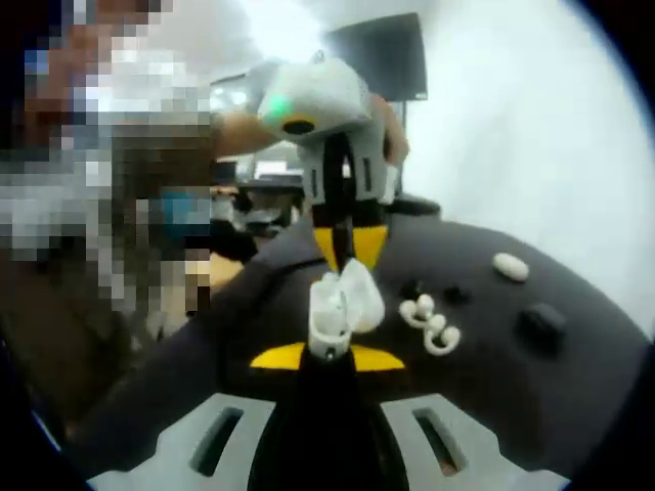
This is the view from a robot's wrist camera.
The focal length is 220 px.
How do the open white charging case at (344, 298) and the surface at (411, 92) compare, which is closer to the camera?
The open white charging case at (344, 298), I think.
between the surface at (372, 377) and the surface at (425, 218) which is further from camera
The surface at (425, 218), by depth.
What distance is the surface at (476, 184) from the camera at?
The depth is 781mm.
